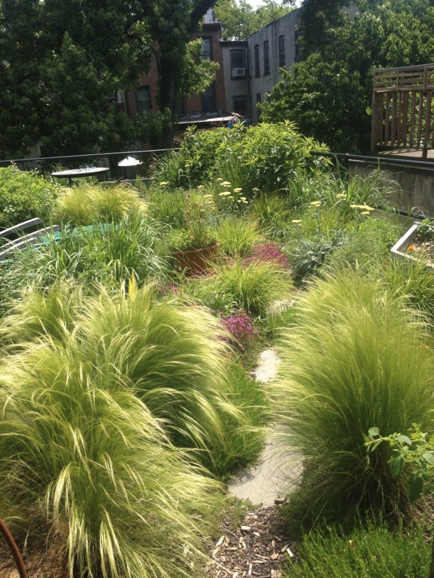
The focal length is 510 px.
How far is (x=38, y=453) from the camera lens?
7.15ft

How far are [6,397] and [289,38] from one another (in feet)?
109

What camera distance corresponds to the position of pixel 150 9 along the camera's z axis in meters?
19.4

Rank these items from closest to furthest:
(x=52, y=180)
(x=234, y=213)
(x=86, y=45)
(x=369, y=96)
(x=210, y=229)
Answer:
(x=210, y=229) → (x=234, y=213) → (x=52, y=180) → (x=369, y=96) → (x=86, y=45)

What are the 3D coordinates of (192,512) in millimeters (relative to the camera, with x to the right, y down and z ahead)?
(-117, 1052, 2387)

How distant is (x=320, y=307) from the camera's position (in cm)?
352

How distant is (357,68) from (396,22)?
166 centimetres

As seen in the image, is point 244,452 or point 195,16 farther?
point 195,16

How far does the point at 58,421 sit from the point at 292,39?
108 ft

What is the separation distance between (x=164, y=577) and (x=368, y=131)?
1597cm

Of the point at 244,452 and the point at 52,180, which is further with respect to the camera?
the point at 52,180

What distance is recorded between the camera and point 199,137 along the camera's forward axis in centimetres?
976

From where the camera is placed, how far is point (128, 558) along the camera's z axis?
6.27 ft

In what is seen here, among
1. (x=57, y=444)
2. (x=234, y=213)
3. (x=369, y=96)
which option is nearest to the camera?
(x=57, y=444)

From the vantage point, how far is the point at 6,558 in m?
2.03

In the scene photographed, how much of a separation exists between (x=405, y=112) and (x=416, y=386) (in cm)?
815

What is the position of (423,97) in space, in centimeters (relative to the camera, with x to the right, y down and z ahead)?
(363, -337, 891)

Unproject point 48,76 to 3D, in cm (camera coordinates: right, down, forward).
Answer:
(-589, -744, 1778)

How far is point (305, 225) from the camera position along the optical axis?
6.14 m

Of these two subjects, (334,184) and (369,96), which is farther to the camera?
(369,96)

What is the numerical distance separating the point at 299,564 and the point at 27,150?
1974 centimetres

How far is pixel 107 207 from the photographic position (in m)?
6.88

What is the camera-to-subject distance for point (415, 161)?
239 inches
